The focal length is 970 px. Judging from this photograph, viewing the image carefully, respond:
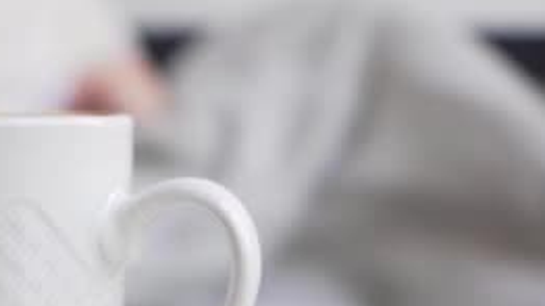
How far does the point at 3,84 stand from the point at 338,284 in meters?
0.47

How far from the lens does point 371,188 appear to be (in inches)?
39.4

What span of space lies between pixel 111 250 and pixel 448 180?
0.70 metres

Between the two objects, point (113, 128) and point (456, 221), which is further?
point (456, 221)

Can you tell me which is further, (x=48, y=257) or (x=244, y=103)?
(x=244, y=103)

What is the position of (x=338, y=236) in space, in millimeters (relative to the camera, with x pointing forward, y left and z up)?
(1026, -68, -87)

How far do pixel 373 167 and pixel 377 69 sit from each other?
4.7 inches

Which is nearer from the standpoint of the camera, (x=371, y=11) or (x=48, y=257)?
(x=48, y=257)

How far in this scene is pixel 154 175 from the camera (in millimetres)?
987

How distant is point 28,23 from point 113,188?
1.00 m

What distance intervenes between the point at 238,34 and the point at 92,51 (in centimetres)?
29

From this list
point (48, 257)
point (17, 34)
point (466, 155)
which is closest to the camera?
point (48, 257)

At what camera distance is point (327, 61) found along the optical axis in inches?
42.3

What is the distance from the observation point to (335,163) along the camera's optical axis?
1050 millimetres

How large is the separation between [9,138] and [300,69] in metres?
0.84

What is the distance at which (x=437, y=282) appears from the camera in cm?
95

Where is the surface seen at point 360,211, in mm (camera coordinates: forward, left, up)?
(1016, -90, -60)

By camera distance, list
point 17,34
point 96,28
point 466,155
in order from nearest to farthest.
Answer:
point 466,155 < point 17,34 < point 96,28

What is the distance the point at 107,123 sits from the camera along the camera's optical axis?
29 cm

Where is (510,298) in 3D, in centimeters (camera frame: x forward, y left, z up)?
(91, -22, -13)

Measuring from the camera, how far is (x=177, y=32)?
5.10 ft

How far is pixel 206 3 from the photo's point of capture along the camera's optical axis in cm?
172

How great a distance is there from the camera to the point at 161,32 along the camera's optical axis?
1568 mm
